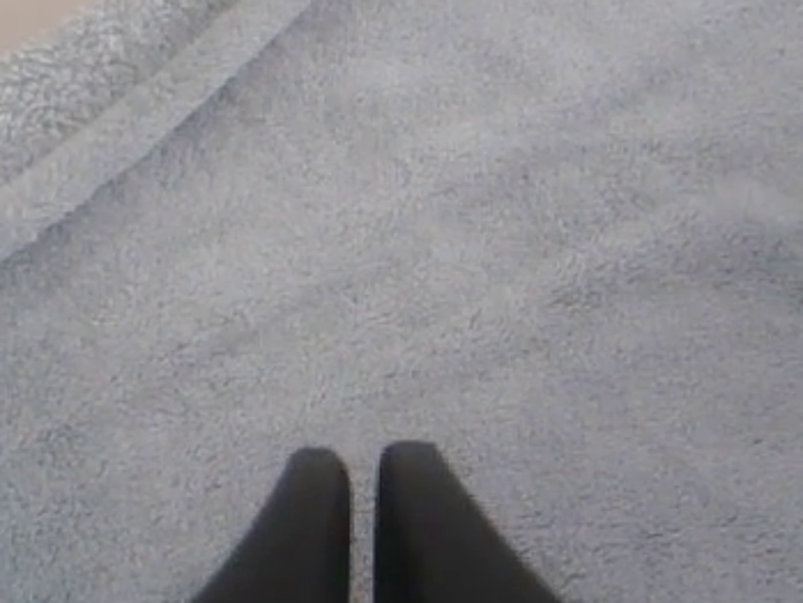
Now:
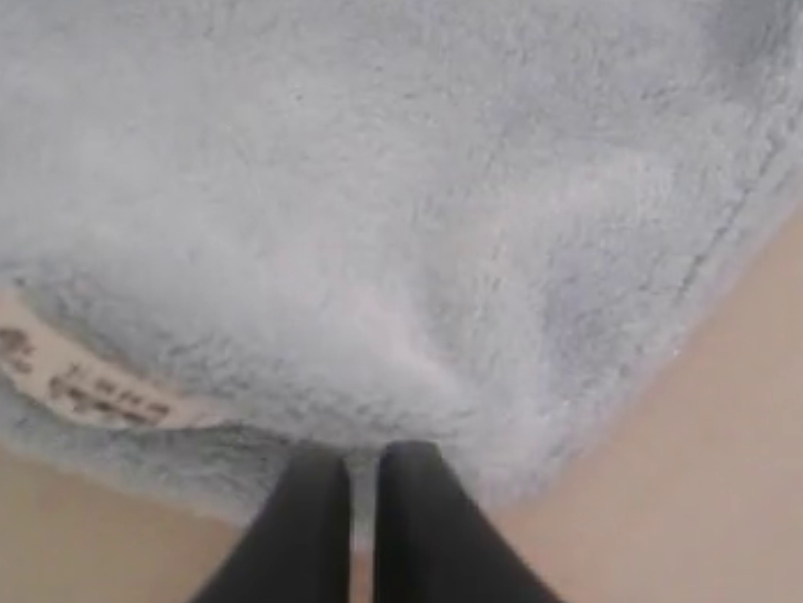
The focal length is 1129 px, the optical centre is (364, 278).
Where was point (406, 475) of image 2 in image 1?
on the gripper
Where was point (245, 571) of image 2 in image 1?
on the gripper
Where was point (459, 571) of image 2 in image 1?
on the gripper
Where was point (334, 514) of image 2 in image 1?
on the gripper
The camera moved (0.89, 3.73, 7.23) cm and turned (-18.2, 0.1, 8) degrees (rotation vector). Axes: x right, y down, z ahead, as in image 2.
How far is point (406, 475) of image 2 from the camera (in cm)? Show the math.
In image 1: it moves with the camera, so can't triangulate
Depth by eye: about 10.7 cm
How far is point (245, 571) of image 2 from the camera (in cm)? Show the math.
In image 1: it moves with the camera, so can't triangulate
Depth by eye: about 8.9 cm
